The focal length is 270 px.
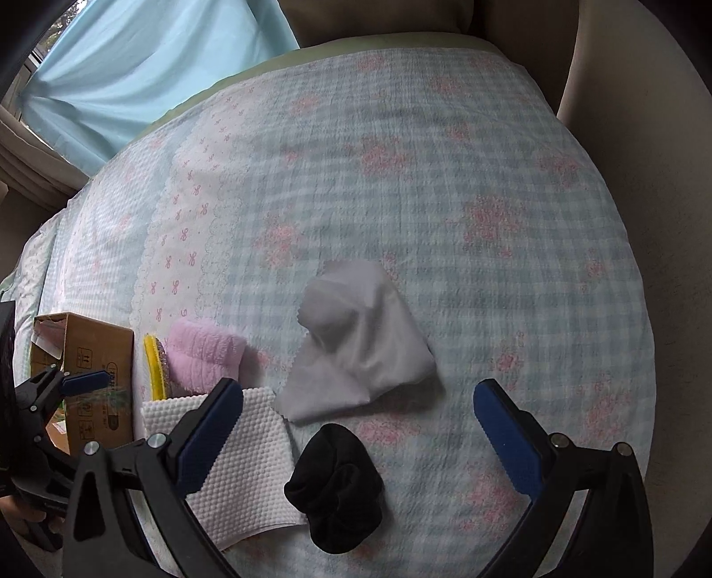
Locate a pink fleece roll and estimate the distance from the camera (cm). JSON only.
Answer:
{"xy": [207, 356], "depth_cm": 17.2}

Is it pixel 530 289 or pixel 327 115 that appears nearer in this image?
pixel 530 289

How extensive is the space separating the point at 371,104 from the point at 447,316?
24.2cm

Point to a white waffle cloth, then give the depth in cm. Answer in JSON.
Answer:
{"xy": [245, 454], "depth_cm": 15.4}

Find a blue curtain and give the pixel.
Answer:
(147, 67)

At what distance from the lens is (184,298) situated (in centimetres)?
24.0

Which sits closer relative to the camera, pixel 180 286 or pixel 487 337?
pixel 487 337

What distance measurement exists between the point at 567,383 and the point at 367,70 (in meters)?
0.41

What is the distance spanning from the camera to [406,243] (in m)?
0.19

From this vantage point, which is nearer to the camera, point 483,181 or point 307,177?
point 483,181

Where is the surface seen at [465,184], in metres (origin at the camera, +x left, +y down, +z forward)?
(-0.087, -0.096, 0.191)

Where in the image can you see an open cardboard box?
(96, 351)

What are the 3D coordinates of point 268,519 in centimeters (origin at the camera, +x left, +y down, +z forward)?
(6.1, 15.0, 13.8)

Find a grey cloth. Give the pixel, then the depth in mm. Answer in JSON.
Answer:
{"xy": [361, 347], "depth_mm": 160}

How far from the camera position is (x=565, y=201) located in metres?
0.17

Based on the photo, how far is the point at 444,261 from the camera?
18.0cm

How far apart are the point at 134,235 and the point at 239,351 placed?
12.12 inches

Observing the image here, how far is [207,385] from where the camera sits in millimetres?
167

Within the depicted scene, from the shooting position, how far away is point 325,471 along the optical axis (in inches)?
5.45

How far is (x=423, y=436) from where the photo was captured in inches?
6.11

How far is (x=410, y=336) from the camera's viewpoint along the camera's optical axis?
15.6cm

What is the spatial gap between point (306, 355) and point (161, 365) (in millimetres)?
110

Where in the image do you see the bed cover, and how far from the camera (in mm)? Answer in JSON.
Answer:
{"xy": [445, 178], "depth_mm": 197}
